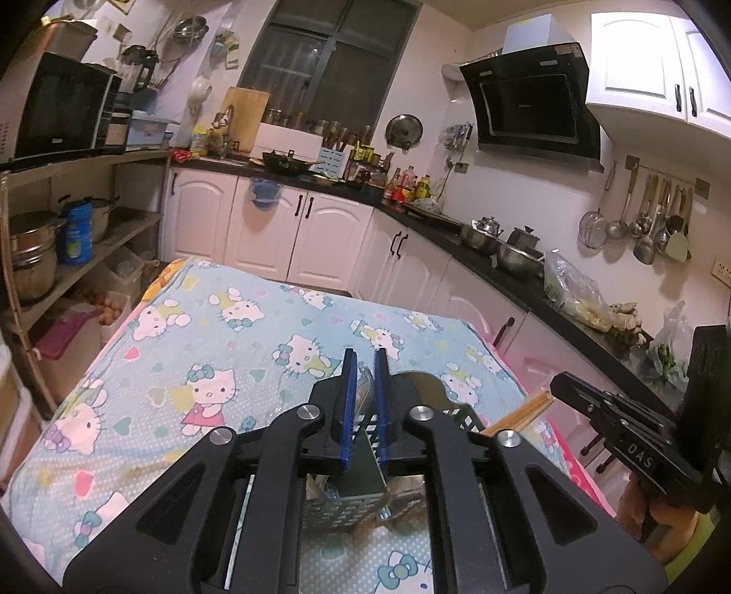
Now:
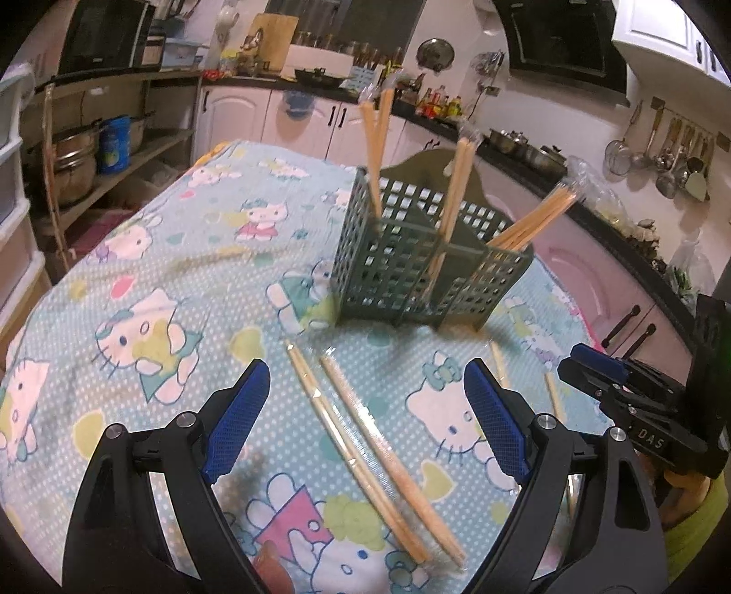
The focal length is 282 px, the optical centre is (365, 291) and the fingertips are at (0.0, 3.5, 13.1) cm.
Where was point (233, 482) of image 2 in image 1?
out of view
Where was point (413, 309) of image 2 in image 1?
[369, 519]
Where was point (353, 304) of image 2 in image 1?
[304, 528]
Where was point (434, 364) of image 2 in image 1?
[389, 565]
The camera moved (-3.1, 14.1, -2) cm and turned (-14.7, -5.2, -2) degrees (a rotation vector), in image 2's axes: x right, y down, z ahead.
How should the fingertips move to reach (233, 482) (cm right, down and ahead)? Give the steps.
In image 1: out of view, so can't triangulate
Estimated depth ~ 12.2 cm
Right of the camera ~ -7.6 cm
Down from the camera ~ 11.1 cm
Offset = (right, down, depth) - fingertips = (-7.6, 11.1, 12.2) - (0.0, 3.5, 13.1) = (-7.6, 7.6, -0.9) cm
Would the fingertips close on that exact spot? no
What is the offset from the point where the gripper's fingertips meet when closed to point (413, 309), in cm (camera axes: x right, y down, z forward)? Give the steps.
In image 1: (369, 519)
Lens distortion: too large to triangulate
Estimated depth ~ 26.6 cm
Right of the camera = (x - centre x) * depth / focal length = (413 - 365) * 26.6 / 282 = 4.5 cm
Down from the camera = (y - centre y) * depth / focal length = (309 - 291) * 26.6 / 282 = 1.7 cm
Offset = (right, down, depth) - fingertips = (4.5, 1.7, 26.6) - (0.0, 3.5, 13.1) = (4.5, -1.8, 13.5) cm
Would the fingertips close on that exact spot? no
